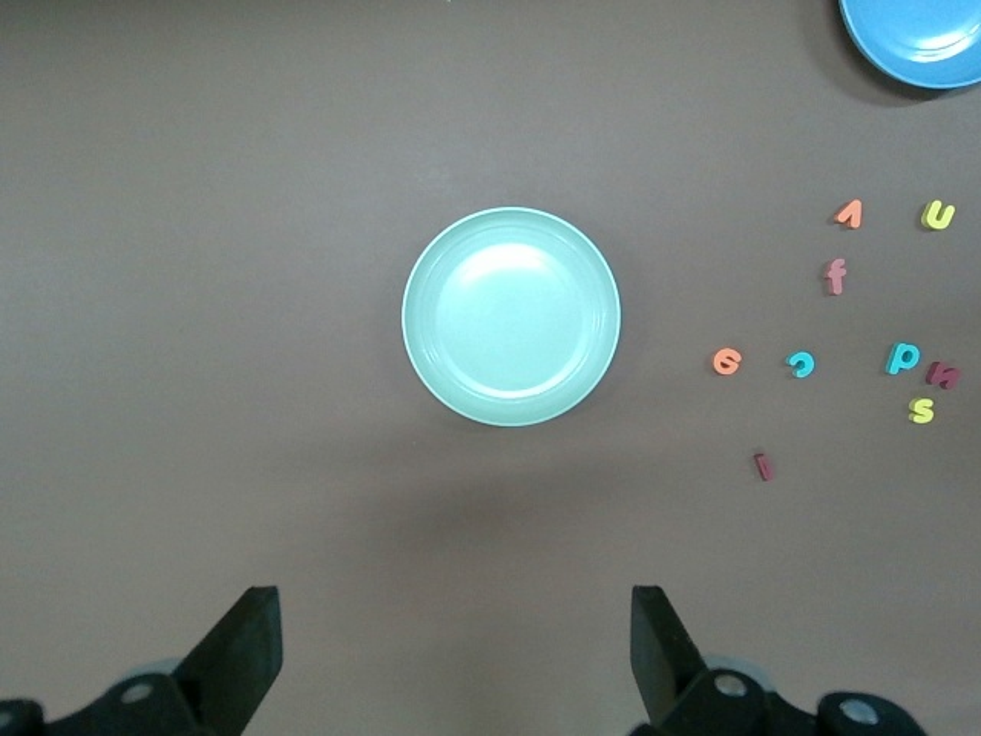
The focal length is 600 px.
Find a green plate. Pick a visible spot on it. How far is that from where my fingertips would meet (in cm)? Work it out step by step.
Where the fingertips would meet: at (457, 599), depth ≈ 16.4 cm
Green plate: at (512, 299), depth ≈ 55.4 cm
Ahead = object depth − fingertip depth = 55.4 − 16.4 = 39.0 cm
Right of the fingertips ≈ 2.7 cm
Down from the fingertips ≈ -13.2 cm
Total distance = √(ahead² + right² + down²) = √(39.0² + 2.7² + (-13.2)²) = 41.3 cm
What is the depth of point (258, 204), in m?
0.542
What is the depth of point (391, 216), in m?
0.547
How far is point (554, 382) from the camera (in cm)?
56.2
